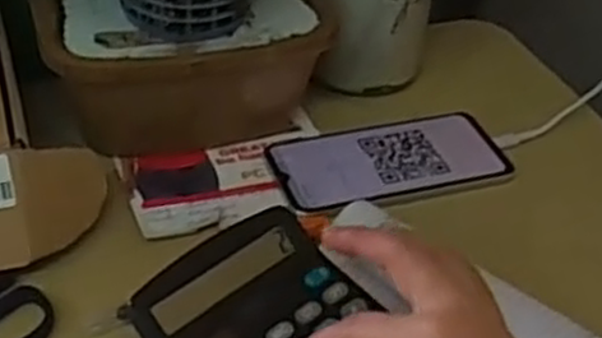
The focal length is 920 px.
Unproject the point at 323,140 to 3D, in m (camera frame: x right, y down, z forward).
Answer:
(0.015, -0.019, 0.639)

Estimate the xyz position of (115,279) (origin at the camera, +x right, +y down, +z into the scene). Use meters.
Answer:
(-0.109, 0.065, 0.534)

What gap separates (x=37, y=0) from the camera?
0.589 metres

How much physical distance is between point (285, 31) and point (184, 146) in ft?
0.342

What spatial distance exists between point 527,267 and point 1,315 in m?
0.324

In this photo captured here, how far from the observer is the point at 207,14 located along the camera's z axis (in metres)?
0.575

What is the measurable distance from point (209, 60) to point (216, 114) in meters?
0.054

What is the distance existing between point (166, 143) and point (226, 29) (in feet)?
0.292

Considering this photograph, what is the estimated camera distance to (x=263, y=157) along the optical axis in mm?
632

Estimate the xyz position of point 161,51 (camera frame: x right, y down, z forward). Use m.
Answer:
(-0.087, -0.073, 0.569)

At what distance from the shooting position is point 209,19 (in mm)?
577

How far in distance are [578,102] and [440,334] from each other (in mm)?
341

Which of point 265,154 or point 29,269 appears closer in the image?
point 29,269

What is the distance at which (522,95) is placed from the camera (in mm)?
714

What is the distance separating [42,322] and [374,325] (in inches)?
7.50

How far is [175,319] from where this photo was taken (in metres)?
0.474

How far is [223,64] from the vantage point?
576mm

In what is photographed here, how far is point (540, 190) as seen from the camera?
2.040ft

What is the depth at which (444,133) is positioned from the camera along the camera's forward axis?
658 mm
